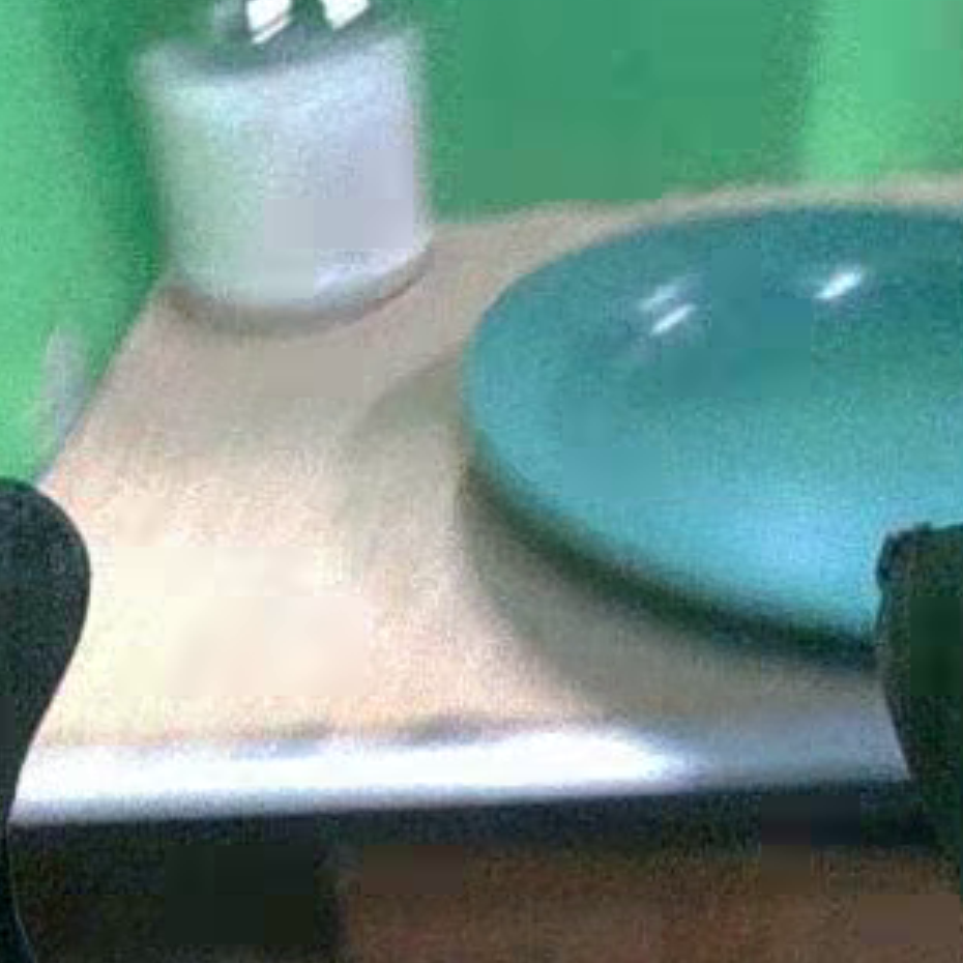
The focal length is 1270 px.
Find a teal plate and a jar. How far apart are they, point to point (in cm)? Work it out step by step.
Teal plate: at (731, 399), depth ≈ 38.6 cm
Jar: at (278, 66), depth ≈ 43.3 cm
Gap in the image plane ≈ 18.2 cm
Depth gap = 43.3 - 38.6 = 4.7 cm
Straight-line distance = sqrt(gap in the image plane^2 + depth gap^2) = sqrt(18.2^2 + 4.7^2) = 18.8 cm
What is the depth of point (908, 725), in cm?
9.5
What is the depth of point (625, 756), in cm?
28.0
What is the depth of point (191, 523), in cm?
37.3
